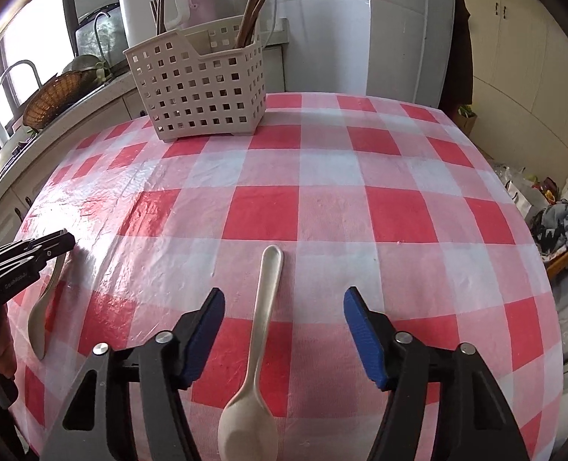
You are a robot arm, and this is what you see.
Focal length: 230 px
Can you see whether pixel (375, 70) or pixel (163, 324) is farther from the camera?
pixel (375, 70)
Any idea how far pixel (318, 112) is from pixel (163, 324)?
300 mm
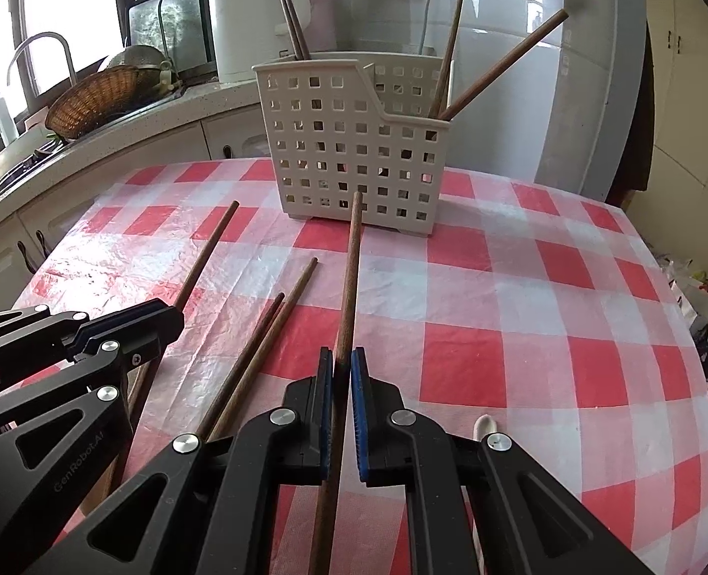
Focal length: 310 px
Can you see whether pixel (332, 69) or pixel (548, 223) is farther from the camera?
pixel (548, 223)
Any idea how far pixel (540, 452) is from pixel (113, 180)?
667 mm
